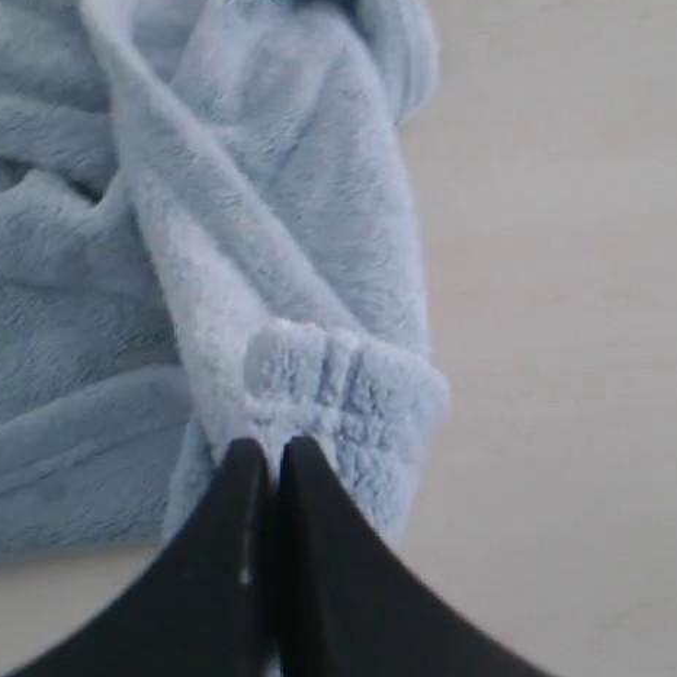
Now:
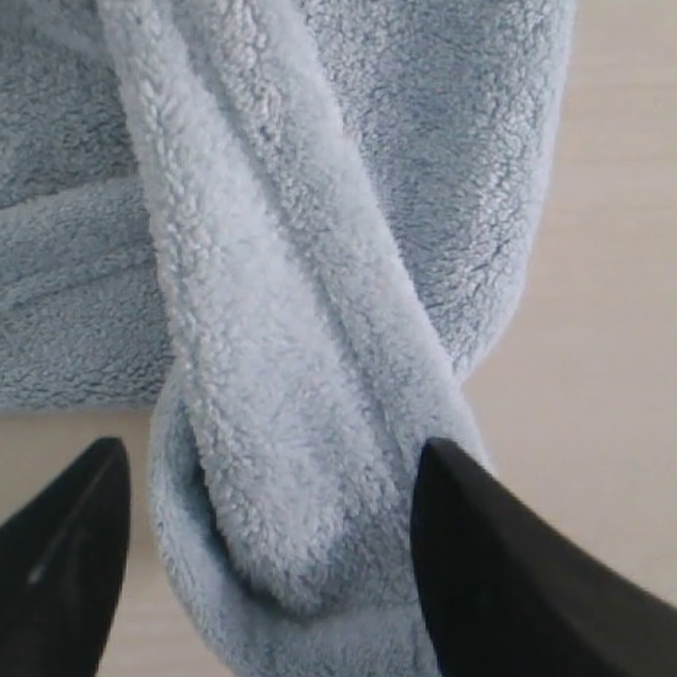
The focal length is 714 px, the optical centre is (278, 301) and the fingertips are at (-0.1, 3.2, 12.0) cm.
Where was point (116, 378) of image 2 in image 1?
[152, 510]
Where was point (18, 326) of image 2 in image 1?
[76, 478]
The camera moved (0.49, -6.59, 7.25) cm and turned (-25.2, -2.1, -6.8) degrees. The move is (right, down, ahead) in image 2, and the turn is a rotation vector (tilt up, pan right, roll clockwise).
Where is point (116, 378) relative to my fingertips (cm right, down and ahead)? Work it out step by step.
Match in image 1: (152, 510)
Lens distortion: small
Corrected for the turn = (152, 510) rotated by (25.2, 2.1, 6.8) degrees = (177, 175)
Disparity in y = 175 - 378 = -203 px
Pixels from centre = 175 - 301 = -126 px
Depth = (focal length · move down - pixels from centre · move ahead) / disparity = (714 · (-6.59) - (-126) · 7.25) / (-203) = (-4705.26 - (-913.5)) / (-203) = -3791.76 / (-203) = 18.7 cm
Right of the camera = (x - centre x) · depth / focal length = (116 - 278) · 18.7 / 714 = -4.2 cm
Down from the camera = (y - centre y) · depth / focal length = (378 - 301) · 18.7 / 714 = 2.0 cm
From the fingertips = (right, down, depth) - fingertips = (-4.2, 2.0, 18.7) - (-0.1, 3.2, 12.0) = (-4.1, -1.2, 6.7) cm
Would closing now pinch that exact spot? no
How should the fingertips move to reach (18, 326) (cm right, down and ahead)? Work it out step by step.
Match in image 1: (76, 478)
Lens distortion: small
Corrected for the turn = (76, 478) rotated by (25.2, 2.1, 6.8) degrees = (104, 136)
Disparity in y = 136 - 326 = -190 px
Pixels from centre = 136 - 301 = -165 px
Depth = (focal length · move down - pixels from centre · move ahead) / disparity = (714 · (-6.59) - (-165) · 7.25) / (-190) = (-4705.26 - (-1196.25)) / (-190) = -3509.01 / (-190) = 18.5 cm
Right of the camera = (x - centre x) · depth / focal length = (18 - 278) · 18.5 / 714 = -6.7 cm
Down from the camera = (y - centre y) · depth / focal length = (326 - 301) · 18.5 / 714 = 0.6 cm
From the fingertips = (right, down, depth) - fingertips = (-6.7, 0.6, 18.5) - (-0.1, 3.2, 12.0) = (-6.6, -2.6, 6.5) cm
Would closing now pinch that exact spot? no
